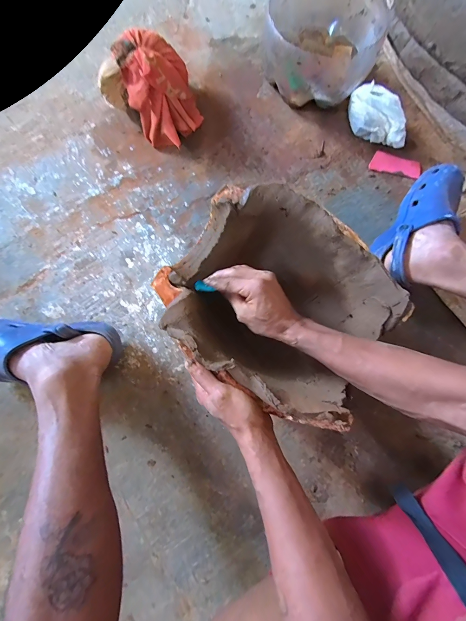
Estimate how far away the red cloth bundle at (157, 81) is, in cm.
57.8
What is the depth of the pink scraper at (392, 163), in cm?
62.0
